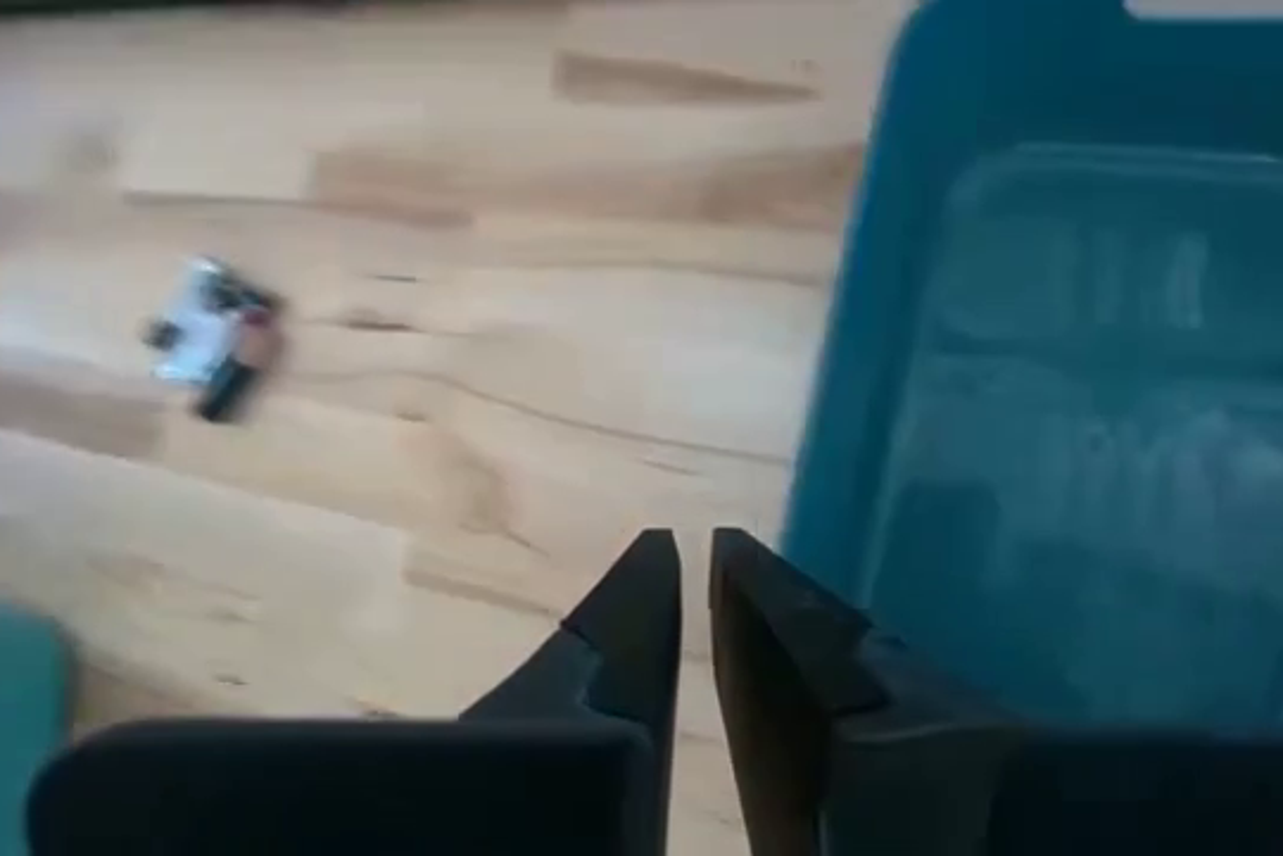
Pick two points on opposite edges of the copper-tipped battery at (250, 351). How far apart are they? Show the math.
Actual size ≈ 5.5 cm
Edge pixels: (213, 420), (272, 314)
Size in the image = √((272 - 213)² + (420 - 314)²) = 121 px
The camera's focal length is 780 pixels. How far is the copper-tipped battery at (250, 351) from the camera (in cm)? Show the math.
Depth = focal length · actual size / size in the image = 780 · 5.5 / 121 = 35.5 cm
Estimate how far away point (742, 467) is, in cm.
26.6
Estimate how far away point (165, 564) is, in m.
0.36
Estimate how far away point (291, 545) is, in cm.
33.4
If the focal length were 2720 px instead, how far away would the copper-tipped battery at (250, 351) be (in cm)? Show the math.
Depth = focal length · actual size / size in the image = 2720 · 5.5 / 121 = 123.6 cm
